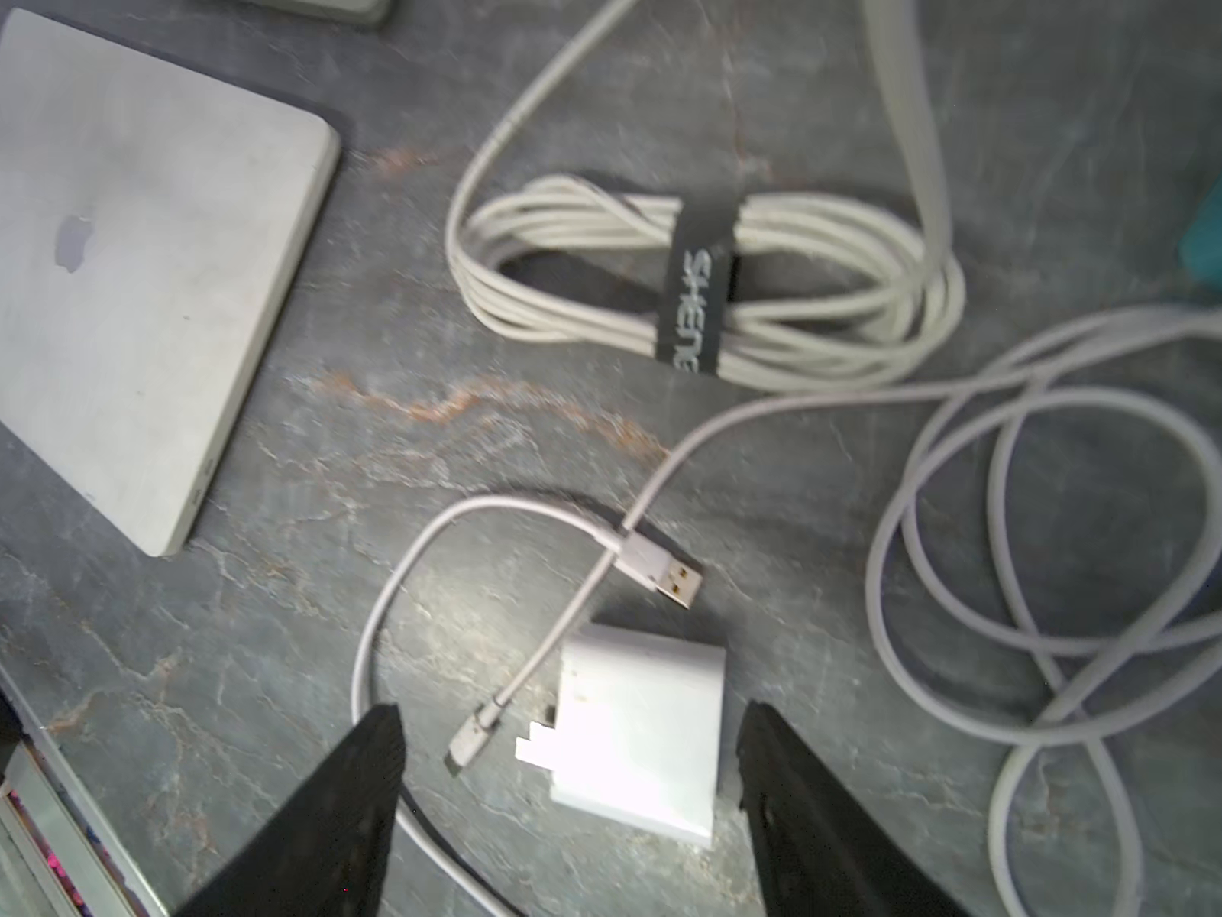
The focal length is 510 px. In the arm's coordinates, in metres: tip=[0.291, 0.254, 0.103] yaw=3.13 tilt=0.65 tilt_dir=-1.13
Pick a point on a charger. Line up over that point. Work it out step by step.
Charger: at (630, 746)
Where the gripper would land: (633, 649)
Error right in the image ≈ -0.002 m
Error up in the image ≈ -0.026 m
Image right, in the arm's axes = (cos(yaw), sin(yaw)) = (cos(3.13), sin(3.13)) = (-1.000, 0.012)
Image up, in the arm's axes = (-sin(yaw), cos(yaw)) = (-0.012, -1.000)
Move = error right × image right + error up × image up = -0.002 × (-1.000, 0.012) + (-0.026) × (-0.012, -1.000) = (0.002, 0.026) m
Target = tip + move = (0.291, 0.254) + (0.002, 0.026) = (0.293, 0.280) m
Length of the move = √(0.002² + 0.026²) = 0.026 m
Lined up before the move (within 0.02 m)? 0.026 ≥ 0.02, so no
